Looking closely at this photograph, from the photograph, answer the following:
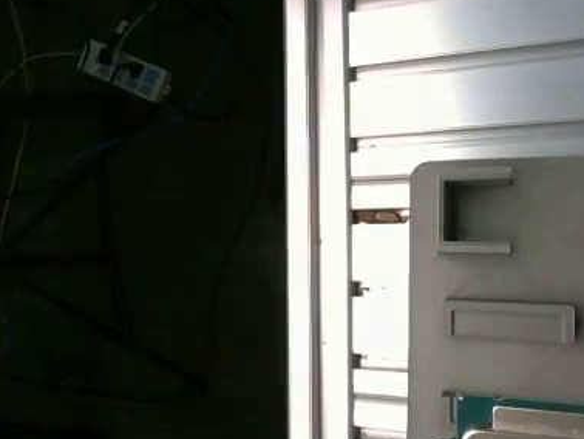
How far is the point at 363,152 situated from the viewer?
33.4 cm

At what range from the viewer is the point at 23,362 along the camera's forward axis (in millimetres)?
1461

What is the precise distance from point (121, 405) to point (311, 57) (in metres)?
1.193

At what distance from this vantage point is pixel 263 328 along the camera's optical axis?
1248mm

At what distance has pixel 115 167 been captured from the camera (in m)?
1.390

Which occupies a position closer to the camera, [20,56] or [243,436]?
[243,436]

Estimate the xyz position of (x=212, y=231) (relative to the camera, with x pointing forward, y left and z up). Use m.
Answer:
(1.296, 0.171, -0.025)

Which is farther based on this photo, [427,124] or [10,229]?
[10,229]

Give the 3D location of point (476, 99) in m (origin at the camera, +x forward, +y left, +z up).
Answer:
(0.314, -0.089, 0.059)

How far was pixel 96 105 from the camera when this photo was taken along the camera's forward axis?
1.421 metres

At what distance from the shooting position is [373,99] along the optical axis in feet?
1.094

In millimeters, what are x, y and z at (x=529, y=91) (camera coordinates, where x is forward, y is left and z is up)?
(305, -111, 60)

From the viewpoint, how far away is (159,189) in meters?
1.343

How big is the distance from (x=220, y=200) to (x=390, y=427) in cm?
100.6

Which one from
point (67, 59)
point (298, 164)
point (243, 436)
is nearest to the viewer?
point (298, 164)

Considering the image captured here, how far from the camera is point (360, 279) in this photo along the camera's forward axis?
33.1 centimetres

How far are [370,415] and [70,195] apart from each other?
4.146 feet

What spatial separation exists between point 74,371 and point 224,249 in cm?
49.1

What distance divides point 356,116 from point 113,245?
3.730 feet

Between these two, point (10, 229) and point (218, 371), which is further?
point (10, 229)

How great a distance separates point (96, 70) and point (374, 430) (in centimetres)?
130.4

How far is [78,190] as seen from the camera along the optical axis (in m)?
1.426

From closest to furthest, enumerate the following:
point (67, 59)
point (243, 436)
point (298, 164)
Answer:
point (298, 164) < point (243, 436) < point (67, 59)
